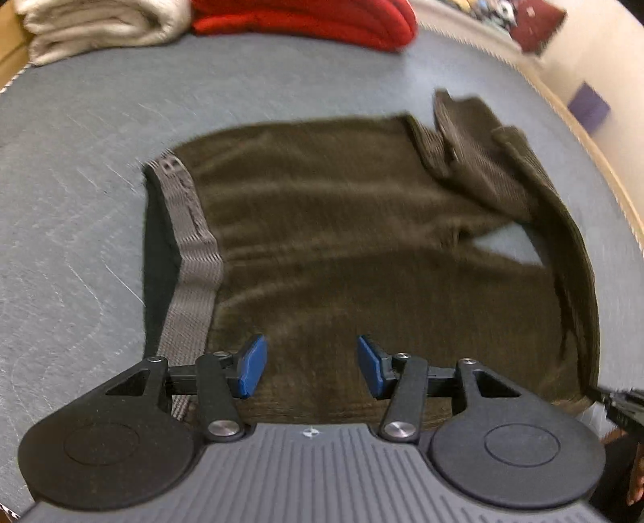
What distance separates the spot at (329, 144) from the camera? (in cm) -> 36
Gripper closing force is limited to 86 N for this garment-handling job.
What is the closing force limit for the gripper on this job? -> 86 N
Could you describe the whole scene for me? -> A dark olive-brown garment with a grey ribbed band lies spread out on a grey surface. A cream folded textile and a red one sit at the far edge, and a black and grey gripper with two fingers reaches in from the bottom of the view.
The grey bed cover located at (72, 168) and the folded red blanket located at (305, 19): distance? (in cm) -> 60
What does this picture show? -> It shows a gripper in front of a dark olive-brown garment laid out on a grey surface, with folded textiles behind it.
what is distance between the grey striped waistband located at (188, 250) and the spot at (390, 78)
(in cm) -> 53
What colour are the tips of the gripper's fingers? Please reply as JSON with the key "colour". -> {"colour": "blue"}
